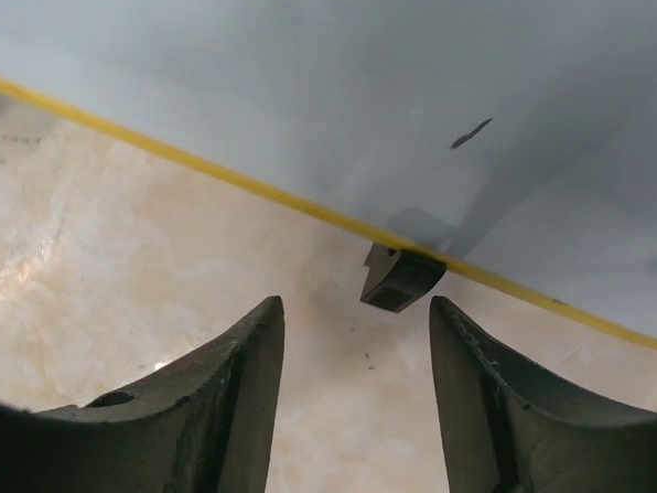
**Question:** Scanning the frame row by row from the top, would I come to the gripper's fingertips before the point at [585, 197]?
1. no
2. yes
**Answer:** 1

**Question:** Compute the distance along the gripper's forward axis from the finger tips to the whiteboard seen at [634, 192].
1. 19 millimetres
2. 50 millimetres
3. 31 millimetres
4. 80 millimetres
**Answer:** 3

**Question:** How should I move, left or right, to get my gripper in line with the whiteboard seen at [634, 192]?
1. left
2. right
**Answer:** 2

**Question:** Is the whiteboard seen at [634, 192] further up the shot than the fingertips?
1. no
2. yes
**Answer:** 2

